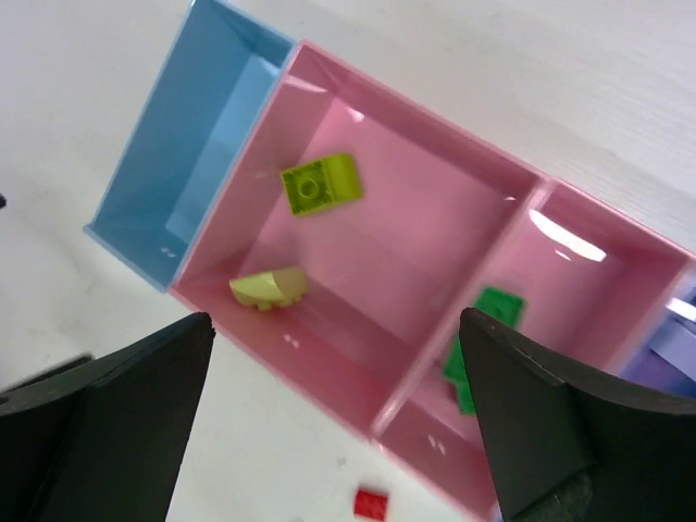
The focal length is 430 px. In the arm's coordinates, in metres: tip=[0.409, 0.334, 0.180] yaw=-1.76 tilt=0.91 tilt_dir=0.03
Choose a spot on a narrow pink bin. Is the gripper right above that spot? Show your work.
Narrow pink bin: pixel (389, 258)
Going straight down, the gripper lands at: (403, 292)
Gap right in the image ≈ -0.008 m
Gap up in the image ≈ 0.024 m
Image right, in the arm's axes = (cos(yaw), sin(yaw)) = (cos(-1.76), sin(-1.76)) = (-0.188, -0.982)
Image up, in the arm's axes = (-sin(yaw), cos(yaw)) = (0.982, -0.188)
Move = gap right * image right + gap up * image up = -0.008 * (-0.188, -0.982) + 0.024 * (0.982, -0.188) = (0.025, 0.003) m
New position = tip + move = (0.409, 0.334) + (0.025, 0.003) = (0.434, 0.337) m
Length of the move = sqrt(0.025^2 + 0.003^2) = 0.025 m
Lined up (within 0.02 m)? 0.025 >= 0.02, so no
